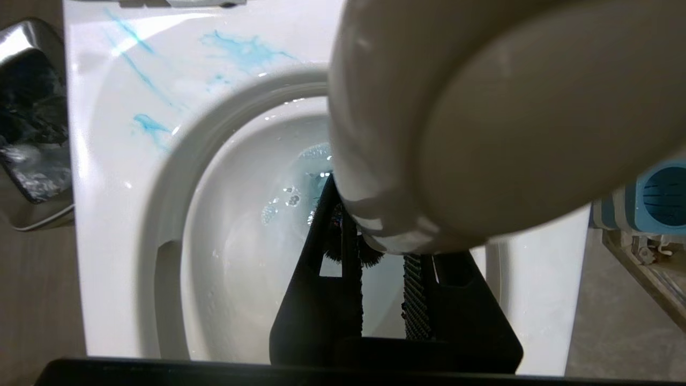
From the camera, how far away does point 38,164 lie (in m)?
0.440

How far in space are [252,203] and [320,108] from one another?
0.435 ft

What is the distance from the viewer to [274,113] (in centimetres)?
32.1

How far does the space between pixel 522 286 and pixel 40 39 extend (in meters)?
0.583

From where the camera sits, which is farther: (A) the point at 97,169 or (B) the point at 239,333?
(B) the point at 239,333

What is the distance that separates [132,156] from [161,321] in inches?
5.47

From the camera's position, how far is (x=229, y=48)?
0.845 feet

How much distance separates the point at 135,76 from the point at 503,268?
32.2cm

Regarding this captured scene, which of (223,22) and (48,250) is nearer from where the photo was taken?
(223,22)

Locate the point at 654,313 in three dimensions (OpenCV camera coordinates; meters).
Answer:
(0.597, 0.232, 0.638)

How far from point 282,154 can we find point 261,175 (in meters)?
0.032

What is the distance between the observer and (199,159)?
297 millimetres

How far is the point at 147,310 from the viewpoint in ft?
0.893

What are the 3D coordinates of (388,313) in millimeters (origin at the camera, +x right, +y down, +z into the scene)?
(52, 136, 385)

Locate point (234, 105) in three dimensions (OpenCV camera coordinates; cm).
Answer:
(-8.6, -7.0, 27.5)

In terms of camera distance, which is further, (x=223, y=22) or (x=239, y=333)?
(x=239, y=333)

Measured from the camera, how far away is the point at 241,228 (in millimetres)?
379

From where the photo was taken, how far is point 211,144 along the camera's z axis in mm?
298

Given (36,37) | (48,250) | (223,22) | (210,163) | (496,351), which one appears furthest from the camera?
(48,250)

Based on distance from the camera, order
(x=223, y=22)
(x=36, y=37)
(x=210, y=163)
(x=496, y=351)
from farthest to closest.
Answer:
1. (x=36, y=37)
2. (x=210, y=163)
3. (x=223, y=22)
4. (x=496, y=351)

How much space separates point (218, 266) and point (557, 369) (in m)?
0.319

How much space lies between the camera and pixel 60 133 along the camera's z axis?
19.75 inches

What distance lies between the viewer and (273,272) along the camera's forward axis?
15.92 inches
